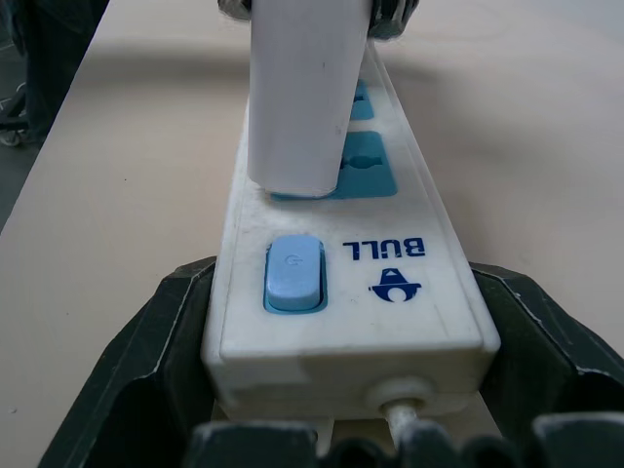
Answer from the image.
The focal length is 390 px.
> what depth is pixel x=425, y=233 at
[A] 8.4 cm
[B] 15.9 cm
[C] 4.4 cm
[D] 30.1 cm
A
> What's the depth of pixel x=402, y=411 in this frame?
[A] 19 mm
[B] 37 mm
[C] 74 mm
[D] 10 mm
C
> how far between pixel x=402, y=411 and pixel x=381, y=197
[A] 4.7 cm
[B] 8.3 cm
A
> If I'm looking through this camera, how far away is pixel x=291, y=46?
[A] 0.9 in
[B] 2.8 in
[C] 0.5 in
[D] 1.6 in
B
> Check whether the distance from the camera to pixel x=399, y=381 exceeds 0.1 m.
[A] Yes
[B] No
B
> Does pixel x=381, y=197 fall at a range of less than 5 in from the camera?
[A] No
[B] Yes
B
